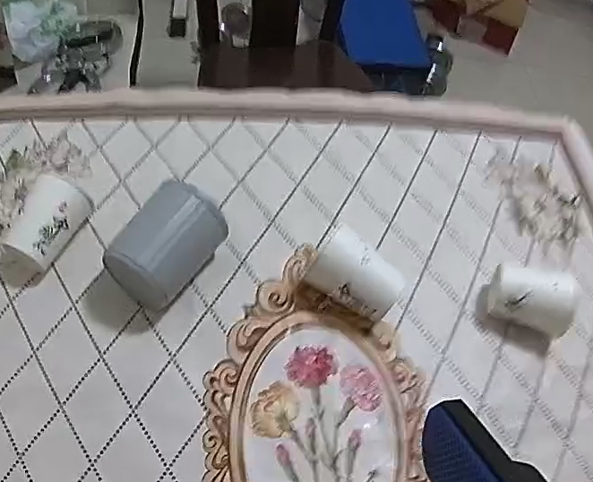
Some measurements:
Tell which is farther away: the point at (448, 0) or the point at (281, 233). the point at (448, 0)
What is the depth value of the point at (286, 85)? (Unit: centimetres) about 126 centimetres
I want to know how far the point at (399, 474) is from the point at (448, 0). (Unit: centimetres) about 208 centimetres
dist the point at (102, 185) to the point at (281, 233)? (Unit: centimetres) about 21 centimetres
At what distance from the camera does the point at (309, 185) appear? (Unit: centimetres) about 64 centimetres
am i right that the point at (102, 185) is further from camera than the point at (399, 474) yes
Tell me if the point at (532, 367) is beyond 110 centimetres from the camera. no
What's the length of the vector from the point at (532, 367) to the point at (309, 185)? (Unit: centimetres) about 33 centimetres
